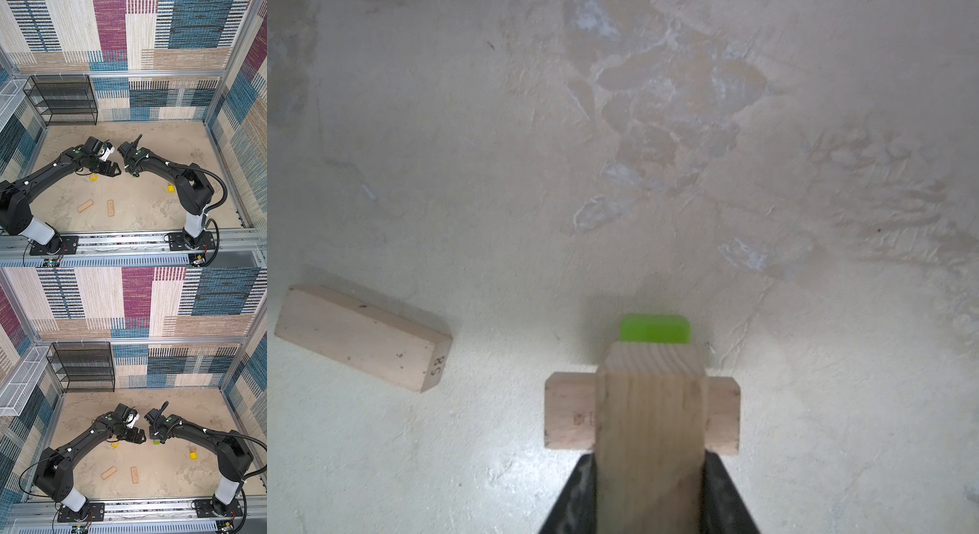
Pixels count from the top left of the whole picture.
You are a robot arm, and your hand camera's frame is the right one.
(1) How should I move — left/right, up/down — so the gripper aims at the tan brick at (649, 402)? Give it in cm.
Solution: Right 0.1 cm and up 2.5 cm.
(2) What's the forward offset of the crosswise brick at (571, 412) from the fingertips along the tool axis? Give it in cm.
Solution: About 3.2 cm.
(3) Would you need to slide right to line up with the crosswise brick at (571, 412)? True or false?
Solution: False.
